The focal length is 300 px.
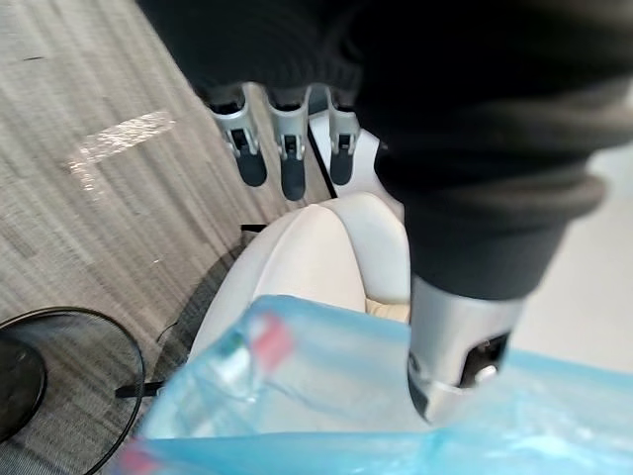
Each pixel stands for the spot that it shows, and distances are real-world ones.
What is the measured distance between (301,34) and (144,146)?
3.079 feet

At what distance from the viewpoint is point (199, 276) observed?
0.918 m

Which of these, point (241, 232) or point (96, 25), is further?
point (241, 232)

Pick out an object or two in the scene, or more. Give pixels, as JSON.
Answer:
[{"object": "clear bottle", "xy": [232, 361]}]

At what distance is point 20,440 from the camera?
502mm

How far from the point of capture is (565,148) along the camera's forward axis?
0.042 metres

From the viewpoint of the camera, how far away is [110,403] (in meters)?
0.646

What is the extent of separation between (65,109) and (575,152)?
2.998 ft

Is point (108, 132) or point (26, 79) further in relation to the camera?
point (108, 132)

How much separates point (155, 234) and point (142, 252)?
66 mm

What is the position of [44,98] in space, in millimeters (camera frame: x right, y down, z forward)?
(-593, -312, 620)

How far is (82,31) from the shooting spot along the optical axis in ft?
2.327

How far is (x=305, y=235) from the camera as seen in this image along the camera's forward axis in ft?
2.587

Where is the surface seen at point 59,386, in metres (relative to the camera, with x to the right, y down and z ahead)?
(-0.514, 0.269, 0.572)

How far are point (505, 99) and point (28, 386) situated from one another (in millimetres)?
776

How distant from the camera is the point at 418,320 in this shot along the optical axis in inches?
2.93

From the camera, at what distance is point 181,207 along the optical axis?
897mm

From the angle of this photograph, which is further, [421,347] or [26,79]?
[26,79]
